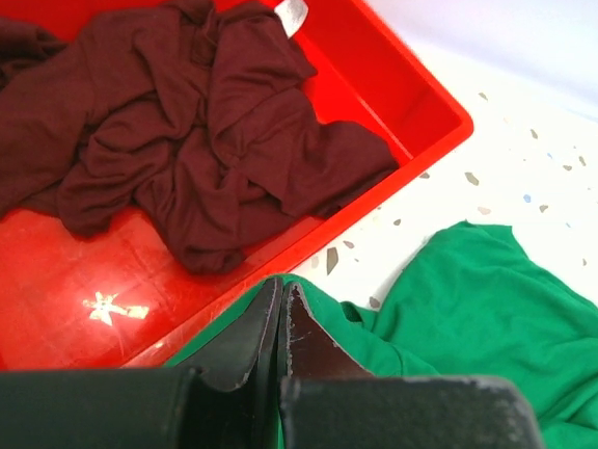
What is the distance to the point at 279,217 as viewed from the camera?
34.3 cm

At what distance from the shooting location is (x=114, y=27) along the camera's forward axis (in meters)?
0.33

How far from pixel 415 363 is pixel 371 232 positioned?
12.8cm

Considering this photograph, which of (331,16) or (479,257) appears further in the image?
(331,16)

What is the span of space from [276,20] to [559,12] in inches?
12.59

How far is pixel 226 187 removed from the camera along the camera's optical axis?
0.31 m

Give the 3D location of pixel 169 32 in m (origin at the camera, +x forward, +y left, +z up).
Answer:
(0.345, 0.111, 0.164)

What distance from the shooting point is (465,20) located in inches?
18.50

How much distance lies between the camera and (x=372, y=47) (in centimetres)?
38.7

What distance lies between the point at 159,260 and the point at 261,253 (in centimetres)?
8.0

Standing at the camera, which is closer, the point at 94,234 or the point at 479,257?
the point at 94,234

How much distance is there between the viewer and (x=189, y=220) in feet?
1.00

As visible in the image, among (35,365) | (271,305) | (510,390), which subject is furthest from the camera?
(35,365)

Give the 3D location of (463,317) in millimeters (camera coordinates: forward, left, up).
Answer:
(355, -146, -82)

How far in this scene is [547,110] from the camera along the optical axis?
51.2 centimetres

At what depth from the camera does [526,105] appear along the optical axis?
1.658 feet

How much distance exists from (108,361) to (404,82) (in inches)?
13.42

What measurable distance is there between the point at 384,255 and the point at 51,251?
27.2 cm

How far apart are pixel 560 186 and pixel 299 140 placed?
32.2cm

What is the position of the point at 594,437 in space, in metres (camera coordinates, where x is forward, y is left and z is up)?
(0.318, -0.237, -0.170)

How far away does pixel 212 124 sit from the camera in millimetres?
333

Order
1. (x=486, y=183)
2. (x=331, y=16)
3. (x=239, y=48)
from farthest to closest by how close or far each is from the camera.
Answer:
(x=486, y=183) > (x=331, y=16) > (x=239, y=48)
